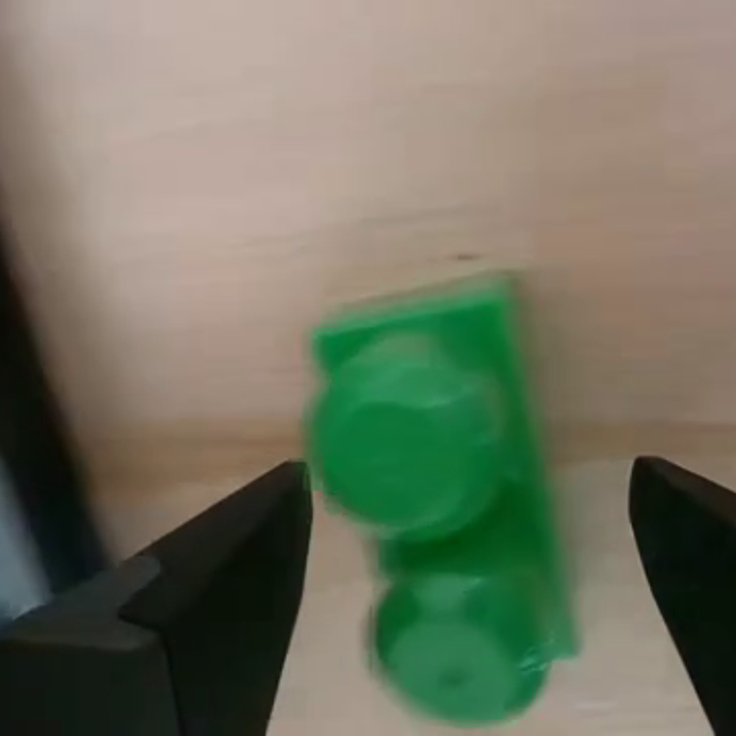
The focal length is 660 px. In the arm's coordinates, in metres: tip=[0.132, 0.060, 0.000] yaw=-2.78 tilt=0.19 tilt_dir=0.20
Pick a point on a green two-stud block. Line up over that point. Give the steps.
Green two-stud block: at (436, 522)
Spot straight below the gripper: (471, 489)
Offset right in the image ≈ -0.003 m
Offset up in the image ≈ 0.006 m (measured in the arm's xy plane; from this camera angle, the point appears below the landing spot)
Image right, in the arm's axes = (cos(yaw), sin(yaw)) = (cos(-2.78), sin(-2.78)) = (-0.935, -0.354)
Image up, in the arm's axes = (-sin(yaw), cos(yaw)) = (0.354, -0.935)
Move = offset right × image right + offset up × image up = -0.003 × (-0.935, -0.354) + 0.006 × (0.354, -0.935) = (0.005, -0.005) m
Goal = tip + move = (0.132, 0.060) + (0.005, -0.005) = (0.137, 0.055) m
Distance to move = √(0.005² + (-0.005)²) = 0.007 m
Lined up before moving (within 0.02 m)? 0.007 < 0.02, so yes
